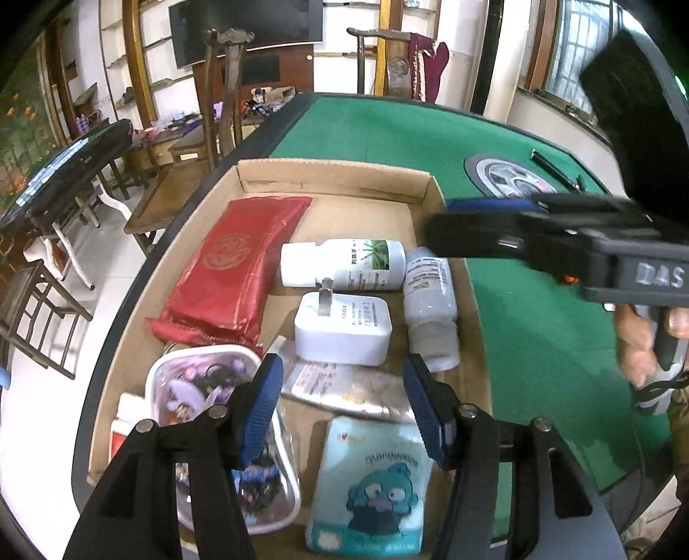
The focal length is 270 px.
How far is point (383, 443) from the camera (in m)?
0.109
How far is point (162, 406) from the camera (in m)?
0.100
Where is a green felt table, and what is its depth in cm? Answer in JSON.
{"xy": [430, 129], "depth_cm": 43.2}
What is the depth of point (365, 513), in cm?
8.9
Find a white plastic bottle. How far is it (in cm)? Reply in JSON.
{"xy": [344, 264], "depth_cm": 16.0}
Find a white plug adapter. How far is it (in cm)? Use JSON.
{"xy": [342, 329], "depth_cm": 13.0}
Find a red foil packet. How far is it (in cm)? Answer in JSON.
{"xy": [228, 275], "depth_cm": 16.2}
